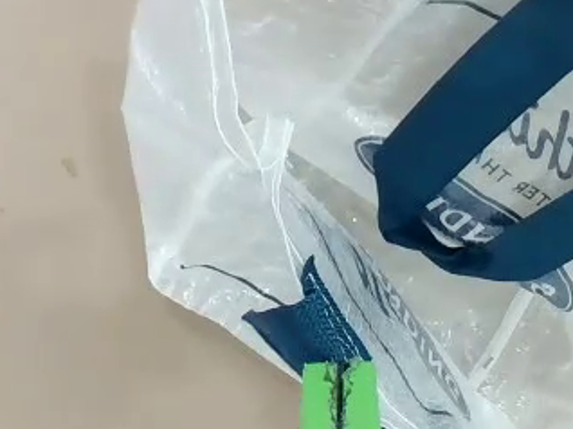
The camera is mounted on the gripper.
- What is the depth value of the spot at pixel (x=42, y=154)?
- approximately 39.8 centimeters
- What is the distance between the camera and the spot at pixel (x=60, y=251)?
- approximately 40.2 centimeters
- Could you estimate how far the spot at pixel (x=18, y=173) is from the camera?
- approximately 39.6 centimeters
